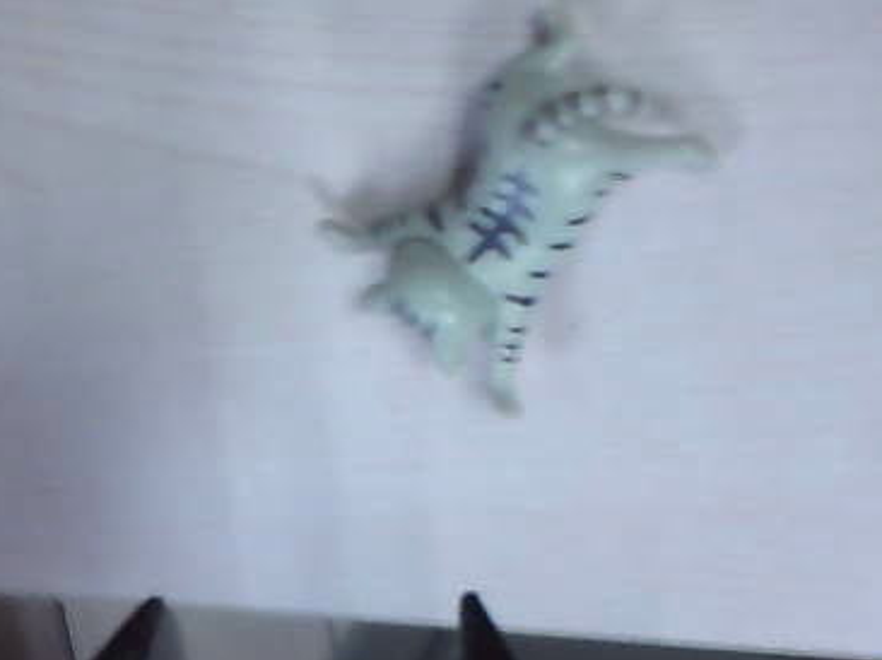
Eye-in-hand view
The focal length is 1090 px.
Question: Camera-to-striped zebra near 507,225 range? Roughly is fine. Tell me briefly.
Answer: 0.16 metres or so.

Question: right shift needed to reach the striped zebra near 507,225? (yes/no)
Answer: yes

